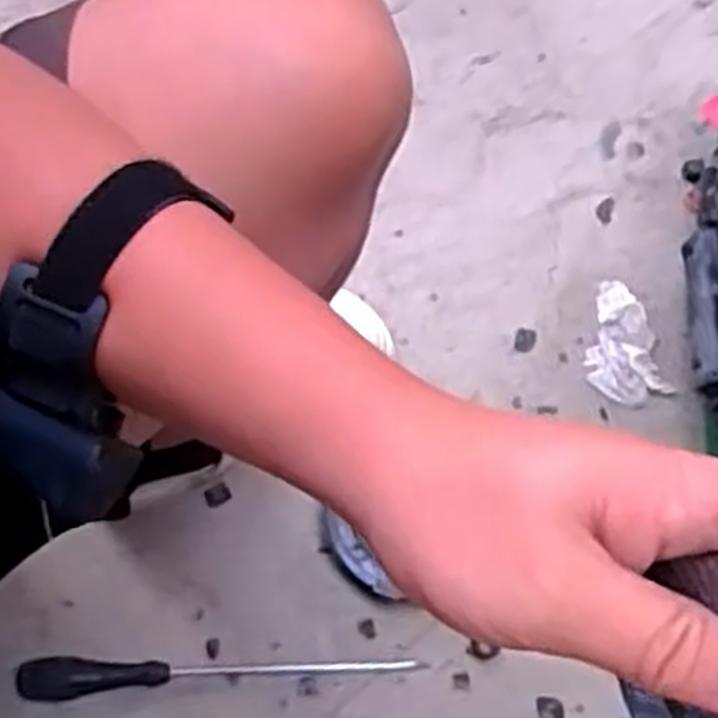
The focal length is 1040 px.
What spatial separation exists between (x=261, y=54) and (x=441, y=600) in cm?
21.8

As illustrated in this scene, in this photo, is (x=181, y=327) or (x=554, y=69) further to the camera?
(x=554, y=69)

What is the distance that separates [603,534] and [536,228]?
0.718 m

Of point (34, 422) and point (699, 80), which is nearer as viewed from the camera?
point (34, 422)

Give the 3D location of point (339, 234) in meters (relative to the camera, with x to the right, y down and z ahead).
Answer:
(-0.009, -0.054, 0.448)

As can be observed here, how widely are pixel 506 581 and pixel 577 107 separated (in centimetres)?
81.5

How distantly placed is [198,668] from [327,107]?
1.841 ft

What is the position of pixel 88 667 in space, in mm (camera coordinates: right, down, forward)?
(-215, 242, 817)

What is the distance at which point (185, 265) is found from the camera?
12.78 inches

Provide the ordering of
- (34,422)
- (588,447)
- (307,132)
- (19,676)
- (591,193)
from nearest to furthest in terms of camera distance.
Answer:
(588,447), (34,422), (307,132), (19,676), (591,193)

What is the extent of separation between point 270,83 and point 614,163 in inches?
26.12

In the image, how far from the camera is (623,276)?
0.960 meters

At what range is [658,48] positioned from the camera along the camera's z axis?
41.06 inches

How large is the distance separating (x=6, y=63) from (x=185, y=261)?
3.83 inches

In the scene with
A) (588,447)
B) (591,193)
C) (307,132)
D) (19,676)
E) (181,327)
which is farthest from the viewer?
(591,193)

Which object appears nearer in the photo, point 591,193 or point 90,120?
point 90,120

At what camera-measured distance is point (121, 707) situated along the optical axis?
82.3cm

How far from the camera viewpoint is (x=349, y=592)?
858 millimetres

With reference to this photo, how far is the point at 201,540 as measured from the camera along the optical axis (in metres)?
0.867

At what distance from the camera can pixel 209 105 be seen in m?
0.400

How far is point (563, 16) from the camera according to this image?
1.048 metres

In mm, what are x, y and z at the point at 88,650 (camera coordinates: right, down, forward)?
(-220, 234, 834)

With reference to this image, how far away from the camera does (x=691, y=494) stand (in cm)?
27.9
